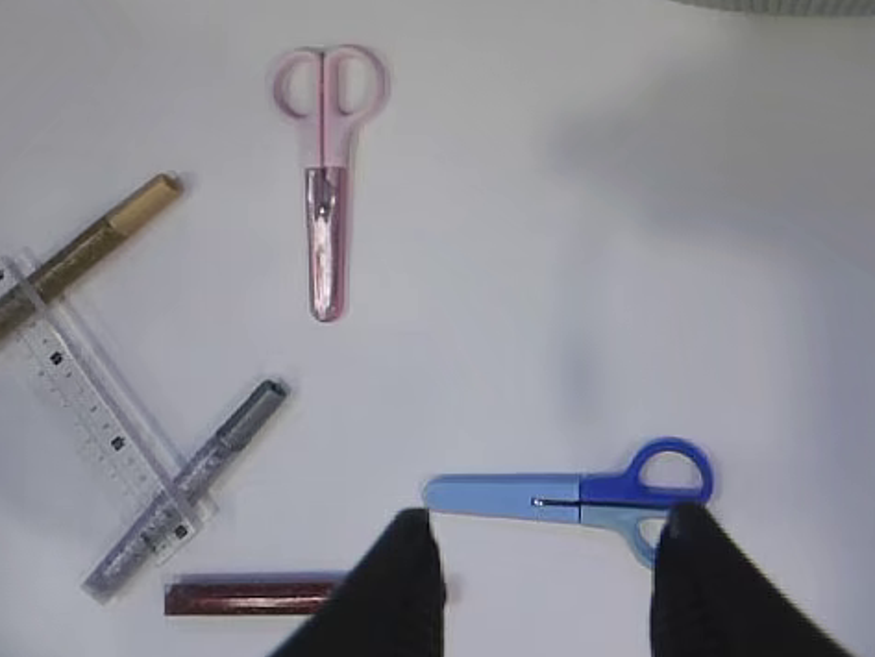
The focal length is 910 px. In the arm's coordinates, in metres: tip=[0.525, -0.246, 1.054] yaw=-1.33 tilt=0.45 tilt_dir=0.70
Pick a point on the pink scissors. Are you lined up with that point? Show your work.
Pink scissors: pixel (326, 174)
Spot straight below the gripper: (660, 384)
Gap right in the image ≈ -0.151 m
Gap up in the image ≈ 0.094 m
Image right, in the arm's axes = (cos(yaw), sin(yaw)) = (cos(-1.33), sin(-1.33)) = (0.238, -0.971)
Image up, in the arm's axes = (-sin(yaw), cos(yaw)) = (0.971, 0.238)
Move = gap right × image right + gap up × image up = -0.151 × (0.238, -0.971) + 0.094 × (0.971, 0.238) = (0.055, 0.169) m
Target = tip + move = (0.525, -0.246) + (0.055, 0.169) = (0.580, -0.077) m
Distance to move = √(0.055² + 0.169²) = 0.178 m
Lined up (within 0.02 m)? 0.178 ≥ 0.02, so no
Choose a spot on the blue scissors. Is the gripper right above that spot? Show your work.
Blue scissors: pixel (565, 493)
Spot straight below the gripper: (660, 384)
Gap right in the image ≈ -0.040 m
Gap up in the image ≈ -0.046 m
Image right, in the arm's axes = (cos(yaw), sin(yaw)) = (cos(-1.33), sin(-1.33)) = (0.238, -0.971)
Image up, in the arm's axes = (-sin(yaw), cos(yaw)) = (0.971, 0.238)
Move = gap right × image right + gap up × image up = -0.040 × (0.238, -0.971) + (-0.046) × (0.971, 0.238) = (-0.054, 0.028) m
Target = tip + move = (0.525, -0.246) + (-0.054, 0.028) = (0.471, -0.218) m
Distance to move = √((-0.054)² + 0.028²) = 0.061 m
Lined up (within 0.02 m)? 0.061 ≥ 0.02, so no
